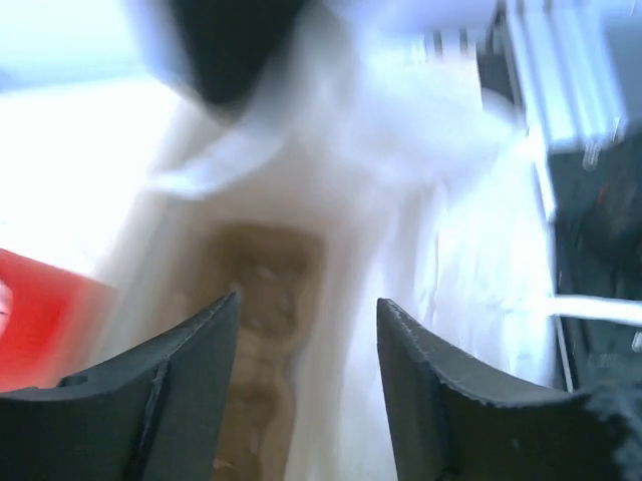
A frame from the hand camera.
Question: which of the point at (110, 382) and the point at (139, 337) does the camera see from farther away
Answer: the point at (139, 337)

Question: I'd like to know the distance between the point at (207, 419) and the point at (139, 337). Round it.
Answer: 12in

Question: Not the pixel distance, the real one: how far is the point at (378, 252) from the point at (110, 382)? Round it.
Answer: 13in

